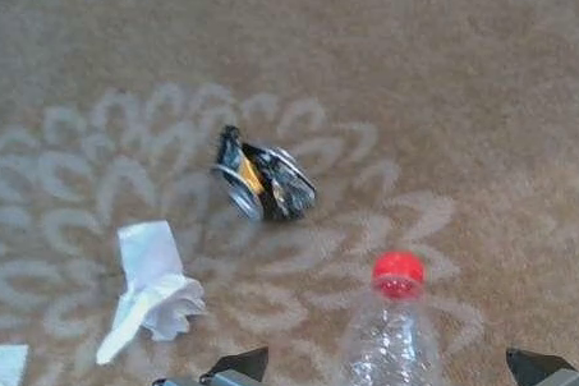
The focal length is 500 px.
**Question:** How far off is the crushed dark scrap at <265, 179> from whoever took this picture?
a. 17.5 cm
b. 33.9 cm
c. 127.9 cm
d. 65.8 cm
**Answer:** b

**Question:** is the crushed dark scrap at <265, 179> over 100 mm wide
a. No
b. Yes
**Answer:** a

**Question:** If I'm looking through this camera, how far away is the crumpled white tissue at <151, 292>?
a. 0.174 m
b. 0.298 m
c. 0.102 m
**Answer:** b

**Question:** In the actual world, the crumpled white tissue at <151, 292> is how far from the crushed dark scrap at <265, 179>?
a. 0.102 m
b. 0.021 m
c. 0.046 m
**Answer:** a

